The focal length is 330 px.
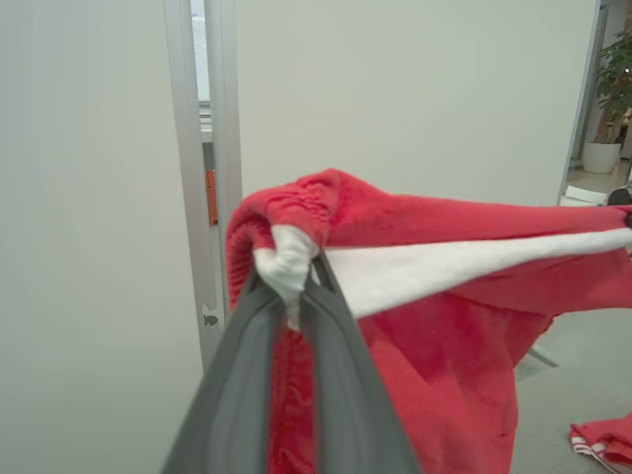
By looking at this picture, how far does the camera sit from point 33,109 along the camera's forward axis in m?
0.311

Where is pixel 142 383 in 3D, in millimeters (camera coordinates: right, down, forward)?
(-258, 220, 473)

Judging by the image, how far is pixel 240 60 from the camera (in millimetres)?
412

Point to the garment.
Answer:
(443, 371)

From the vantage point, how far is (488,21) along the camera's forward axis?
0.587 metres

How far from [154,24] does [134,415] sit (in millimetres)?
540

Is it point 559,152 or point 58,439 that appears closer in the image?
point 58,439

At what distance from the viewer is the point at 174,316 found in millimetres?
470

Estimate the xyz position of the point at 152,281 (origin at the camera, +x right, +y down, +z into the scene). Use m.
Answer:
(-0.226, 0.062, 0.438)

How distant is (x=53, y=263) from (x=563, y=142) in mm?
1015

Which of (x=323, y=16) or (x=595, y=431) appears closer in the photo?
(x=323, y=16)

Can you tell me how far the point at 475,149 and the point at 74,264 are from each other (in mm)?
706

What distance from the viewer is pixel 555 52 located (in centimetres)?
69.1

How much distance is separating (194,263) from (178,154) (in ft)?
0.515

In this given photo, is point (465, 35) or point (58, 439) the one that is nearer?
point (58, 439)

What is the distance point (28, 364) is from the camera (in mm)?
384

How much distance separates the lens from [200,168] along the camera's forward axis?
0.425 metres

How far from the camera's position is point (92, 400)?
0.440 m
